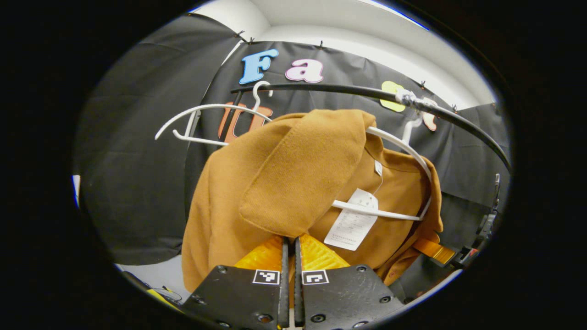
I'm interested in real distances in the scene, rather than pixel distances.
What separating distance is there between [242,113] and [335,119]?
0.750 meters

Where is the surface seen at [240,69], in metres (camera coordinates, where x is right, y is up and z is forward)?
(-0.330, 0.718, 0.698)

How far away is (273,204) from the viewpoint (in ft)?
0.299

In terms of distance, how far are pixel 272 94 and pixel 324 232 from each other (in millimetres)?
772

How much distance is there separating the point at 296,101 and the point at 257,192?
711 millimetres

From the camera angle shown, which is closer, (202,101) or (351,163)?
(351,163)

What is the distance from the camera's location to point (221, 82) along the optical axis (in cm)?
69.3

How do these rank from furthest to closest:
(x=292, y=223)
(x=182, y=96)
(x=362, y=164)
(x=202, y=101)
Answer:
(x=202, y=101)
(x=182, y=96)
(x=362, y=164)
(x=292, y=223)

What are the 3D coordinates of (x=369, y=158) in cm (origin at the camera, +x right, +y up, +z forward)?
(8.8, 1.2, 15.0)

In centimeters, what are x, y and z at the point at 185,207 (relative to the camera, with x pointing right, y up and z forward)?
(-71.8, -30.3, 76.1)

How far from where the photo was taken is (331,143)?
9.5 cm

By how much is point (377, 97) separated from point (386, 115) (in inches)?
24.34

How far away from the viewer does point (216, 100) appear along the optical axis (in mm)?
714

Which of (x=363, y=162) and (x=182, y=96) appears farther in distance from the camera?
(x=182, y=96)

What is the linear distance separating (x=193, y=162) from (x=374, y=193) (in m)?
0.925

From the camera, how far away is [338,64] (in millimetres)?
622

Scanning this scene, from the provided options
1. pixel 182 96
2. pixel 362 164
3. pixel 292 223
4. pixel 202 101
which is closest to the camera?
pixel 292 223

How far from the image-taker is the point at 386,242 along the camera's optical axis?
0.145 m

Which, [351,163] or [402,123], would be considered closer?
[351,163]

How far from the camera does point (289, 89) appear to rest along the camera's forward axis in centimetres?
23.5

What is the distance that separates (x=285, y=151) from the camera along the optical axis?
93mm

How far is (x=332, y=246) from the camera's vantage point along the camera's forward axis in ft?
0.455

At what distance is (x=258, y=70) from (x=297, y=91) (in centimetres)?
31.2
